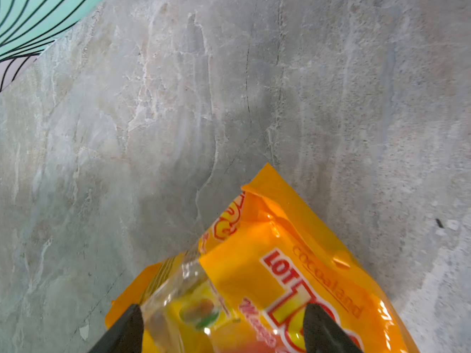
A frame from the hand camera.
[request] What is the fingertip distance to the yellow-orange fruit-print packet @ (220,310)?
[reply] about 2.6 cm
